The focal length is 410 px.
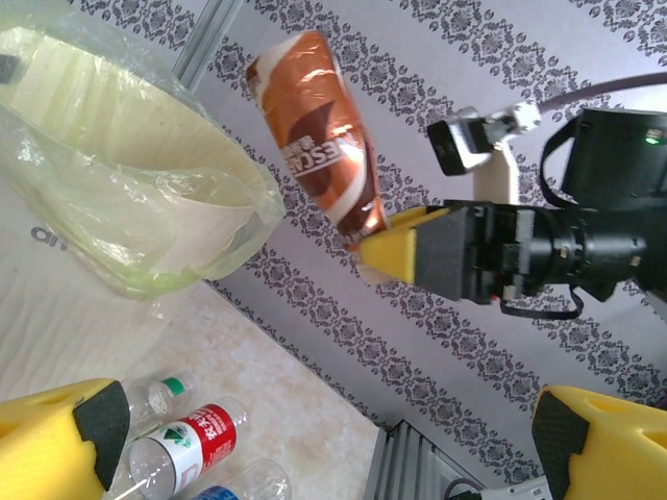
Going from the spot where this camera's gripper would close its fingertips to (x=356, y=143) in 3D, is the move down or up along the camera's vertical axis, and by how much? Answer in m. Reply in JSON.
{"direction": "up", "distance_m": 0.101}

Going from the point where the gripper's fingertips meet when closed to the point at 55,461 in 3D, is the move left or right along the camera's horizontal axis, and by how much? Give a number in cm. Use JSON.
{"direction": "left", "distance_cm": 4.9}

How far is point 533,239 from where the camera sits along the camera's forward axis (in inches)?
10.52

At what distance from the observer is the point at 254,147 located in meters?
0.765

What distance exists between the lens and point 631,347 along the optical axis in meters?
0.655

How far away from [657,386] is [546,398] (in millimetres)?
770

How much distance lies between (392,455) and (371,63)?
667 mm

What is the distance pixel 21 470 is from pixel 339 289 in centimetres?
71.4

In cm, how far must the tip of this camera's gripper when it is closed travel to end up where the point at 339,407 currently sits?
65.5

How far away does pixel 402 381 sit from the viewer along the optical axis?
775 mm

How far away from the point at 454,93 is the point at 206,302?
54.1 centimetres

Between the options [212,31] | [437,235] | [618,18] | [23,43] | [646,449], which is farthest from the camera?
[212,31]

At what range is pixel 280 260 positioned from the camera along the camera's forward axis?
79.6 centimetres

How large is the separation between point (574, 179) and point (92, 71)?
0.463 m

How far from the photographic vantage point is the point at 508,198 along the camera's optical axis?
0.277m

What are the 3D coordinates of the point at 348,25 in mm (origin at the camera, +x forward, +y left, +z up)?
(675, -37, 378)

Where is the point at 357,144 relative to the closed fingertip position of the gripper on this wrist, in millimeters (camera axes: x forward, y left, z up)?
(155, -18, 101)

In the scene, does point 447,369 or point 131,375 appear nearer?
point 131,375

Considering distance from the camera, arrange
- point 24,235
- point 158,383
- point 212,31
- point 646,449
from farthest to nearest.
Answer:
1. point 212,31
2. point 158,383
3. point 24,235
4. point 646,449

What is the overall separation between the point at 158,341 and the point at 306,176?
1.414 feet

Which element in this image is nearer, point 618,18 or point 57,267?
point 57,267

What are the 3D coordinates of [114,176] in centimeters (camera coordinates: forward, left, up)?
(25.3, 13.2, 4.8)

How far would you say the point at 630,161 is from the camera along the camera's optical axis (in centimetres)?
25.7

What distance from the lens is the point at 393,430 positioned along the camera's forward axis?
0.791 meters

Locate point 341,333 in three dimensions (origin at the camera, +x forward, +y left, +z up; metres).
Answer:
(0.791, -0.029, -0.155)

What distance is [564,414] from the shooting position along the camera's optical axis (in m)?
0.082

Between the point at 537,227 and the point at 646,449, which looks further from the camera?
the point at 537,227
